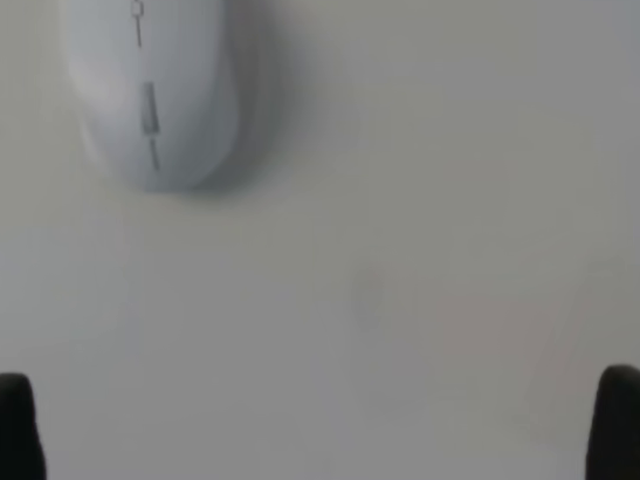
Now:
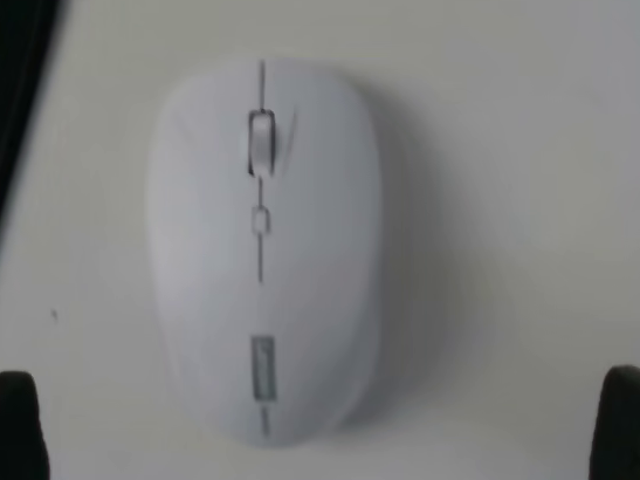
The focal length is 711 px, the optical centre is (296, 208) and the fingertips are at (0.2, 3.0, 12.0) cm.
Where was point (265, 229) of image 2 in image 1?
[140, 12]
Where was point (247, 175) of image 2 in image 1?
out of view
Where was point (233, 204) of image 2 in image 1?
[116, 2]
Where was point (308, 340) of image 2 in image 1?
[180, 87]
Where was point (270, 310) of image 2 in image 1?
[148, 64]
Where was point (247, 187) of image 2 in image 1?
out of view
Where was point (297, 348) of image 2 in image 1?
[172, 90]
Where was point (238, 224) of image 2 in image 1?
[120, 13]
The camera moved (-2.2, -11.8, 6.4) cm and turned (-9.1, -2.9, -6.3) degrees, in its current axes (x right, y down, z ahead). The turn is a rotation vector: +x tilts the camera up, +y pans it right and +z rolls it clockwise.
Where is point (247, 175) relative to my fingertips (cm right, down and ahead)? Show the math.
Match in image 1: out of view, so can't triangulate
Depth by eye ~ 19.4 cm
Right of the camera = (x - centre x) * depth / focal length = (247 - 296) * 19.4 / 711 = -1.3 cm
Down from the camera = (y - centre y) * depth / focal length = (175 - 208) * 19.4 / 711 = -0.9 cm
Offset = (right, down, depth) - fingertips = (-1.3, -0.9, 19.4) - (0.2, 3.0, 12.0) = (-1.5, -3.9, 7.4) cm
Is that point where the fingertips would close? no
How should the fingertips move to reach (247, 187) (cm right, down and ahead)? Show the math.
Match in image 1: out of view, so can't triangulate
Depth by eye ~ 19.3 cm
Right of the camera = (x - centre x) * depth / focal length = (247 - 296) * 19.3 / 711 = -1.3 cm
Down from the camera = (y - centre y) * depth / focal length = (187 - 208) * 19.3 / 711 = -0.6 cm
Offset = (right, down, depth) - fingertips = (-1.3, -0.6, 19.3) - (0.2, 3.0, 12.0) = (-1.5, -3.6, 7.3) cm
Is that point where the fingertips would close? no
